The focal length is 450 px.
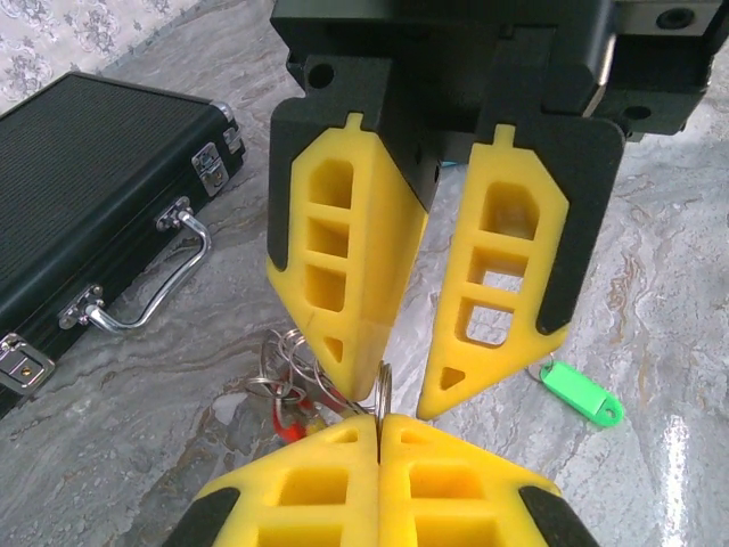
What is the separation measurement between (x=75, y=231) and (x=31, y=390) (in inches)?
4.17

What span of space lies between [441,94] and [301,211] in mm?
46

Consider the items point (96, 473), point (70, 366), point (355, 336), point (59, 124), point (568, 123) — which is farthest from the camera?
point (59, 124)

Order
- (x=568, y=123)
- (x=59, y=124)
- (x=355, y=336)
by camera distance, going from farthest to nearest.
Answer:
1. (x=59, y=124)
2. (x=355, y=336)
3. (x=568, y=123)

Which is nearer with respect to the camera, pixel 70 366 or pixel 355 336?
pixel 355 336

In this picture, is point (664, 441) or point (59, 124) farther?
point (59, 124)

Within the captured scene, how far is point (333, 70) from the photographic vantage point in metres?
0.10

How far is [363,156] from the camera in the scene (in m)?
0.10

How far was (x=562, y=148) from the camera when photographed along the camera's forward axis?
3.18 inches

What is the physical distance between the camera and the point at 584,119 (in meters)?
0.08

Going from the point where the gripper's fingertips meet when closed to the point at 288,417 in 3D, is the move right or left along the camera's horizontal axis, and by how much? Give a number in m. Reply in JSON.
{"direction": "left", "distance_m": 0.050}

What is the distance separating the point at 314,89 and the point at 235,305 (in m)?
0.25

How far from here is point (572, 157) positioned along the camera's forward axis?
8.0 cm

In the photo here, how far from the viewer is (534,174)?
0.272ft

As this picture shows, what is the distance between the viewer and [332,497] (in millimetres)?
73

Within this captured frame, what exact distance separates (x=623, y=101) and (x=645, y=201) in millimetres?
291

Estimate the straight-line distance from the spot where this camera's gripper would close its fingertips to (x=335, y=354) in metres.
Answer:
0.02

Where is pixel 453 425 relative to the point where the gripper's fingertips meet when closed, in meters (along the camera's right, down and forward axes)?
(0.047, 0.052, 0.165)

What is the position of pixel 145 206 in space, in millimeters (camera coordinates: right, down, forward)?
(-167, -50, 330)

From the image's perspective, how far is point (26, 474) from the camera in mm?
265

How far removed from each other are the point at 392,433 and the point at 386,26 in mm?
80

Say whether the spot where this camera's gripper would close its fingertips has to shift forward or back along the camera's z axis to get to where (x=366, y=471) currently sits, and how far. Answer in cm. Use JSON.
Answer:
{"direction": "back", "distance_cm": 2.5}

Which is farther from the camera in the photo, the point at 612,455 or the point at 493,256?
the point at 612,455

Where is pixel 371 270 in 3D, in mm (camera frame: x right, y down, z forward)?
(0, -1, 105)

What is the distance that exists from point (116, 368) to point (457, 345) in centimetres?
28.7

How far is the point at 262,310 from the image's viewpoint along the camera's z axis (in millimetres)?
320

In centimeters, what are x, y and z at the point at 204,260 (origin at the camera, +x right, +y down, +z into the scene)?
(-13.2, -1.1, 35.5)
